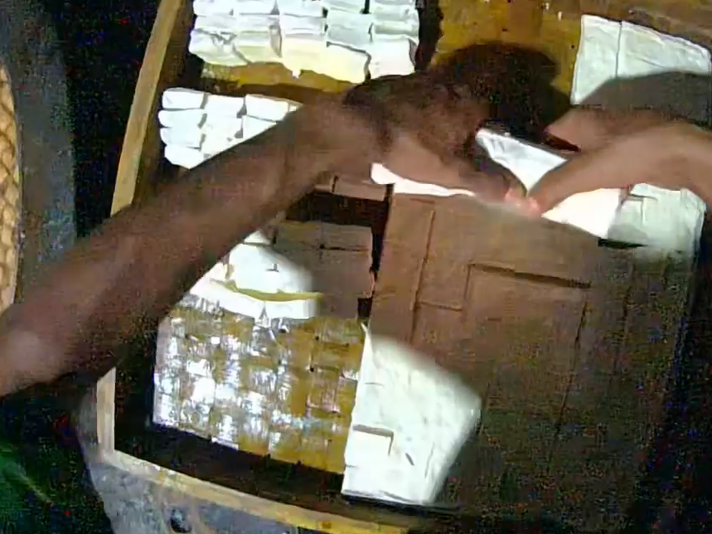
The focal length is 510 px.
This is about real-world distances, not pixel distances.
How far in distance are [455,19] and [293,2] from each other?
0.509 ft

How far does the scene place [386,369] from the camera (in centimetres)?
46.2

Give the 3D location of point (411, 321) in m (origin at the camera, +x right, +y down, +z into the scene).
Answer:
(0.050, 0.049, 0.456)

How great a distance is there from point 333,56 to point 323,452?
379 millimetres

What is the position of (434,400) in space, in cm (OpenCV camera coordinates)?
(7.2, 12.4, 45.9)

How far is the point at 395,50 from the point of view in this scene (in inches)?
16.51

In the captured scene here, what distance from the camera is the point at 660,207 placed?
1.384 ft

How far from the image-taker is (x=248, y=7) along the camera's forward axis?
0.428m

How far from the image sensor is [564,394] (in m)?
0.443

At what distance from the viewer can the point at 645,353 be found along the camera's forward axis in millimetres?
429

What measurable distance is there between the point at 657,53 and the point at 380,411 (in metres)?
0.448

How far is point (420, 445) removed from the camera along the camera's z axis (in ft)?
1.519

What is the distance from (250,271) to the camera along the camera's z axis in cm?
44.1

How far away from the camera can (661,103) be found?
0.415 metres

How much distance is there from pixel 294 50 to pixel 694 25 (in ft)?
1.384

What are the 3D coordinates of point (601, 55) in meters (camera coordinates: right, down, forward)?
(0.234, -0.202, 0.419)
